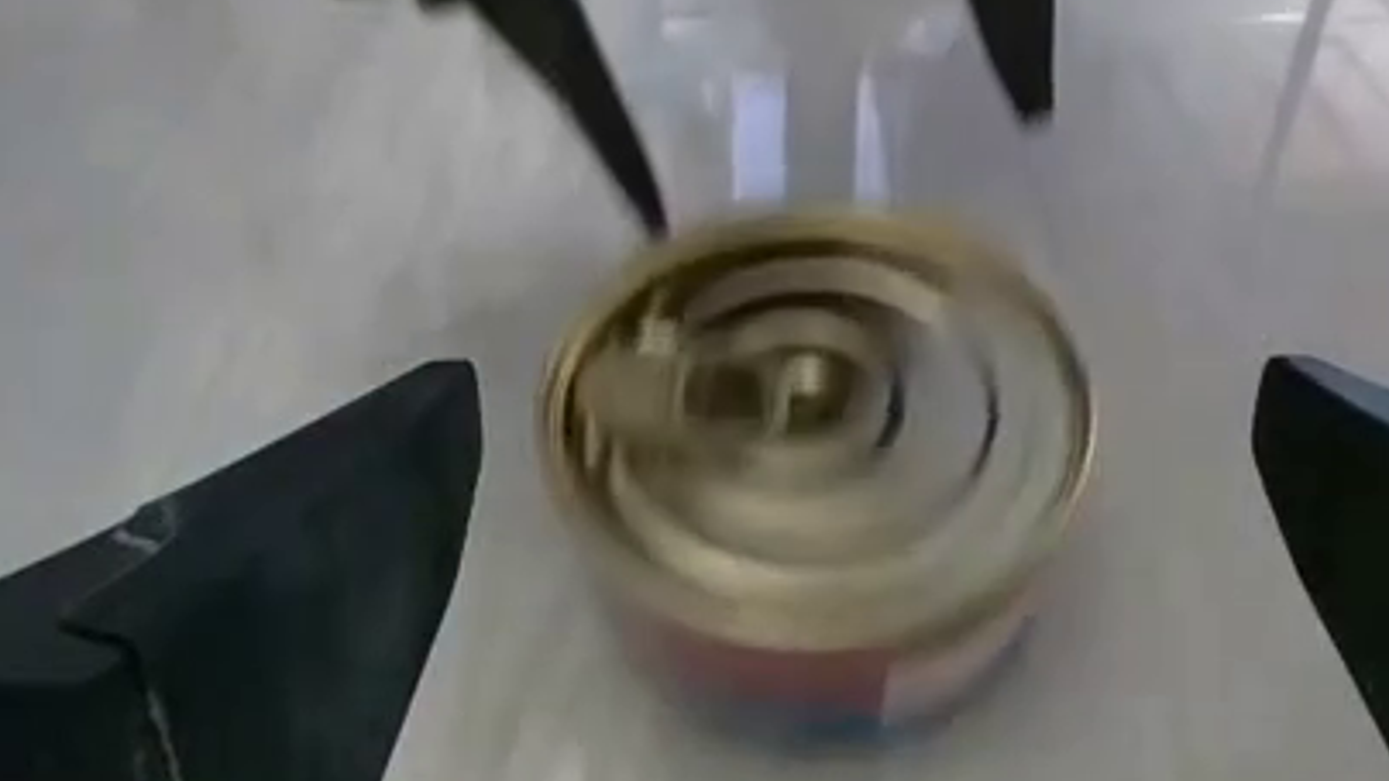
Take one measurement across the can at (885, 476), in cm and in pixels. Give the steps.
True size ~ 7.6 cm
Endpoints: (548, 476), (1088, 476)
Size in the image = 1088 - 548 = 540 px
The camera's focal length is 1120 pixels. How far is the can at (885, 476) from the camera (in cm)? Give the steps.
Depth = focal length * true size / size in the image = 1120 * 7.6 / 540 = 15.8 cm
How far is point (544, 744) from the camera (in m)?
0.172
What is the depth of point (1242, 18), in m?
0.333
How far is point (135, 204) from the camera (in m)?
0.278
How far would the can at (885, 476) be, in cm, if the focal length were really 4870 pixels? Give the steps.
Depth = focal length * true size / size in the image = 4870 * 7.6 / 540 = 68.5 cm
